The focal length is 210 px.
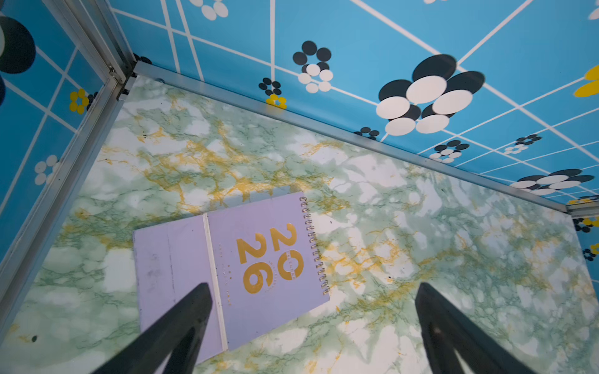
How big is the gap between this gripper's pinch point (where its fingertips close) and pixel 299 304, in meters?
0.228

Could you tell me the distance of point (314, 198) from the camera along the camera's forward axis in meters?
0.347

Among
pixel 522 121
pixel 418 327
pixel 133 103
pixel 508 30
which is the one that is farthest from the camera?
pixel 522 121

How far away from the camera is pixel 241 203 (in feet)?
0.997

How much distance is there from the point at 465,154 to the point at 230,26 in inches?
20.70

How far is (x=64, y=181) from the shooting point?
248 millimetres

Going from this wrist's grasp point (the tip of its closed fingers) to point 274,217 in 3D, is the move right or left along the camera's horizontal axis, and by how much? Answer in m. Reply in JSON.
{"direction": "left", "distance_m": 0.052}

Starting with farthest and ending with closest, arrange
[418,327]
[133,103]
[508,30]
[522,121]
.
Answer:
[522,121]
[418,327]
[133,103]
[508,30]

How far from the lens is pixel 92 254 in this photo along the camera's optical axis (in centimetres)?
23.5

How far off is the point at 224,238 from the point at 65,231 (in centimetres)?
16.6

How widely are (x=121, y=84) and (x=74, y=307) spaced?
271mm

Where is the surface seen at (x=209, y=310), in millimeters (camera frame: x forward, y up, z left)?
(98, -59, 47)

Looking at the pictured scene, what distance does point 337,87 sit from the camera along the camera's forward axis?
0.339 m

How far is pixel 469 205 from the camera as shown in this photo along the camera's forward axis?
477 millimetres

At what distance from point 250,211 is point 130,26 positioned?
283 mm

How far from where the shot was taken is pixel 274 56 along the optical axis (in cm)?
30.0

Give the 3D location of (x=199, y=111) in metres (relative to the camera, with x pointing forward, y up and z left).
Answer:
(0.321, 0.092, 0.169)

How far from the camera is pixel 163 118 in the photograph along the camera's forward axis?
11.87 inches

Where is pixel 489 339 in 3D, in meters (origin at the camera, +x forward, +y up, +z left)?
(0.064, -0.047, -0.055)

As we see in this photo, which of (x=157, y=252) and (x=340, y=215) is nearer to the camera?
(x=157, y=252)

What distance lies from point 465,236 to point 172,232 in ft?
1.771

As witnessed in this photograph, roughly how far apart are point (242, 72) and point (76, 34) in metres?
0.191

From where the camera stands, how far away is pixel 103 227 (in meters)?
0.245

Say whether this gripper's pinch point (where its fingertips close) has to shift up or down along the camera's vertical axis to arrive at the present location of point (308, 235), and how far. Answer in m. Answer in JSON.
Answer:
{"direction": "down", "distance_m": 0.034}

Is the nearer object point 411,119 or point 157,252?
point 157,252

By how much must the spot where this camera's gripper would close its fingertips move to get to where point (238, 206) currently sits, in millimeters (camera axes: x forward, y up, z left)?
(200, 10, 101)
